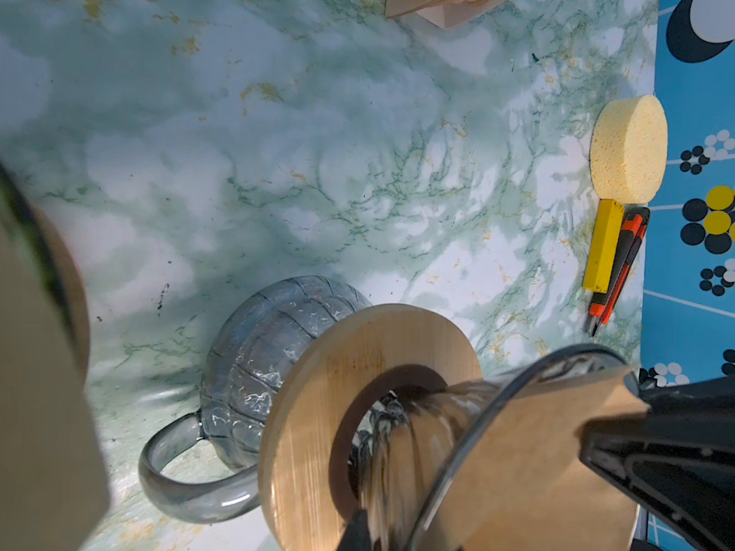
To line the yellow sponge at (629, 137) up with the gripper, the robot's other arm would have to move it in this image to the left.
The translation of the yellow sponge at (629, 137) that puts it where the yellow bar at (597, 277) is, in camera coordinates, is 0.4 inches to the left, 4.9 inches down and 1.6 inches forward.
